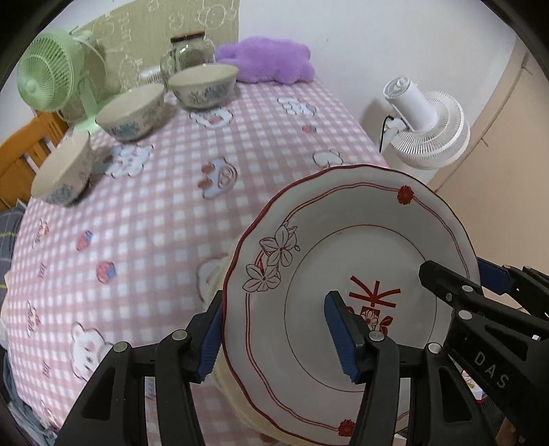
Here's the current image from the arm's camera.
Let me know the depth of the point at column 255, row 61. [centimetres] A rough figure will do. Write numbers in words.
Thirty-three centimetres
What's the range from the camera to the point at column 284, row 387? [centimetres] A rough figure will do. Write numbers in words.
Ten centimetres
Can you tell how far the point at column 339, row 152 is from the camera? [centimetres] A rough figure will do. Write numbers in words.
Twenty-eight centimetres
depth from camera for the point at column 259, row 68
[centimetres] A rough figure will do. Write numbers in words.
Thirty-four centimetres
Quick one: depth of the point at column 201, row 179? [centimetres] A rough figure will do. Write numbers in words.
Twenty-four centimetres
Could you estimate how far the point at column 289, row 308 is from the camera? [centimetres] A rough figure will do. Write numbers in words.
Twelve centimetres
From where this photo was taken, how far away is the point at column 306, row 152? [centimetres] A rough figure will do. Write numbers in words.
Twenty-seven centimetres
